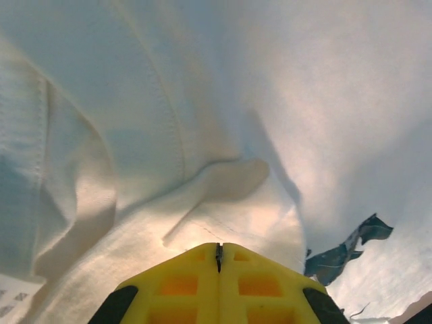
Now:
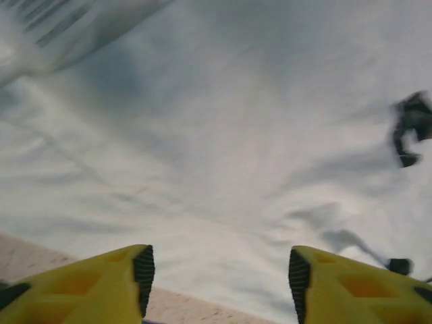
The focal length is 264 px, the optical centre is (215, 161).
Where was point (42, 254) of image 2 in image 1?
out of view
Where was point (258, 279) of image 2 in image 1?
out of view
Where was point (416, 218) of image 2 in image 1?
hidden
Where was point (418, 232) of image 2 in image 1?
hidden
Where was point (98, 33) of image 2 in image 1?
out of view
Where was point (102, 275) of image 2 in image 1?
on the gripper
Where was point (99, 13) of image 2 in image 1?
out of view
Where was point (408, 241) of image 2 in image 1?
hidden
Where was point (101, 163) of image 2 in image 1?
out of view
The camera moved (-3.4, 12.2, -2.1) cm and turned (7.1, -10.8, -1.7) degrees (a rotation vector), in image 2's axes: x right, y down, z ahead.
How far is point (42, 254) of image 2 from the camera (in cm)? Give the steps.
Same point in image 1: out of view, so can't triangulate
Estimated depth ≈ 17.2 cm
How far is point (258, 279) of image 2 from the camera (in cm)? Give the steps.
Same point in image 1: out of view, so can't triangulate
Estimated depth ≈ 23.3 cm
